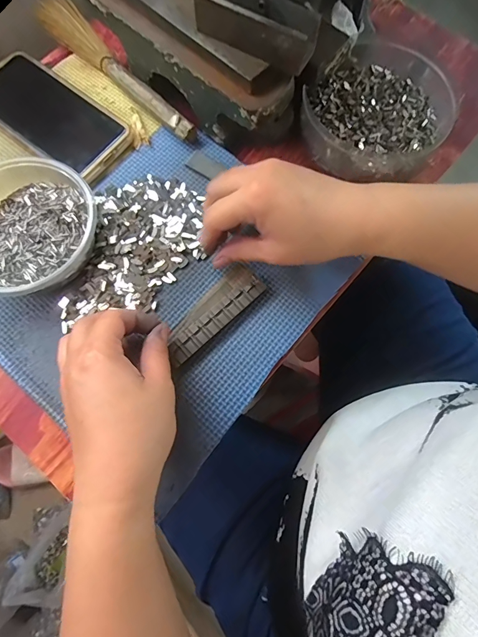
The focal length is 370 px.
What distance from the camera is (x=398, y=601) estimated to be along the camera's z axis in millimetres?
162

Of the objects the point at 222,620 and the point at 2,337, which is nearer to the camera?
the point at 2,337

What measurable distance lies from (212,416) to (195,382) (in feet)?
0.098

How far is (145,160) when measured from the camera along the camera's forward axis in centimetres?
35.3

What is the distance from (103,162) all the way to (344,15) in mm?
269

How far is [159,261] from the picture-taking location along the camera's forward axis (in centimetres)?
31.7

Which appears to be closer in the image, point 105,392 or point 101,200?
point 105,392

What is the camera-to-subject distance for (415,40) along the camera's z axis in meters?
0.411

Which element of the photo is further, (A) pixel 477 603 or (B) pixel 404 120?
(B) pixel 404 120

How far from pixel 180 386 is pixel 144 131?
0.810ft

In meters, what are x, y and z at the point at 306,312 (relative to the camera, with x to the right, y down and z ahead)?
(0.058, -0.005, 0.313)

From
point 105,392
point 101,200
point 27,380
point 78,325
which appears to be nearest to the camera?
point 105,392

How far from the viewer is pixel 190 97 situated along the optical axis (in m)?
0.331

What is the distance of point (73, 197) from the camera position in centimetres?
30.1

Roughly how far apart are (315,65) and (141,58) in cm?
16.0

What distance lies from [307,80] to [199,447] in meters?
0.319

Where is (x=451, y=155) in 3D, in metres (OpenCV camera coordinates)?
(0.214, -0.164, 0.370)

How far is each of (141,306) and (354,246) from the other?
17.6 centimetres

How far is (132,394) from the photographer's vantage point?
215 mm

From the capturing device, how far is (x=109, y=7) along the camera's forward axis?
319 mm

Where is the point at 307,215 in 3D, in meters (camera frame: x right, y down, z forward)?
(0.045, -0.067, 0.242)

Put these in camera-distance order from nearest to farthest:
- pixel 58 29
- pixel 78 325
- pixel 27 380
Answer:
pixel 78 325 → pixel 27 380 → pixel 58 29

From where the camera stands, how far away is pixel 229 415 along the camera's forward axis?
0.944 ft
